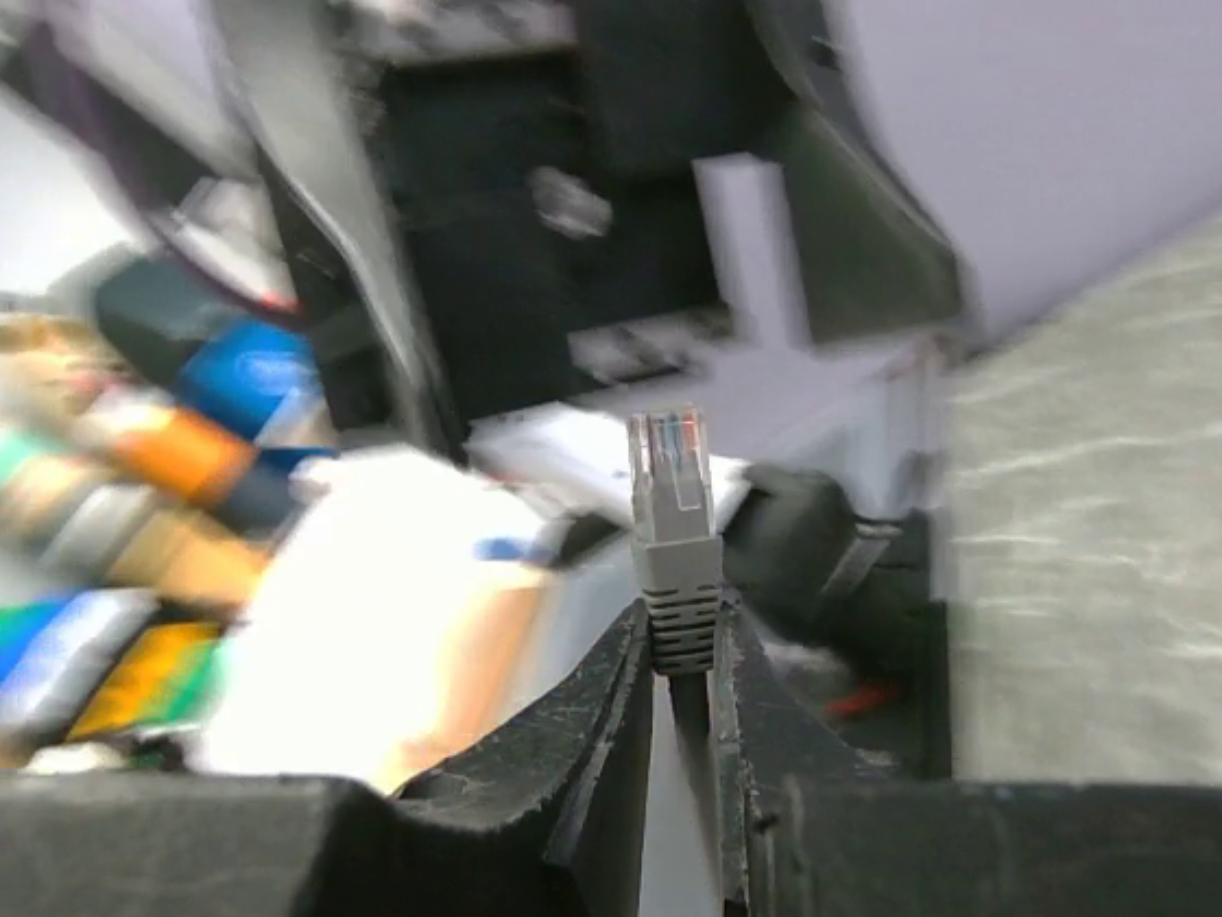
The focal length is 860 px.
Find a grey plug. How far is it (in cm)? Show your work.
Pixel: (673, 527)
Endpoints: (658, 413), (695, 673)
Size in the image = √((695 - 658)² + (673 - 413)²) = 263 px
True size ≈ 4.2 cm
Distance from the camera = focal length × true size / size in the image = 860 × 4.2 / 263 = 13.7 cm
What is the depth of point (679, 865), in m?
0.566
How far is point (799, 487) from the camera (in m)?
0.464
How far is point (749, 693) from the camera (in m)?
0.102
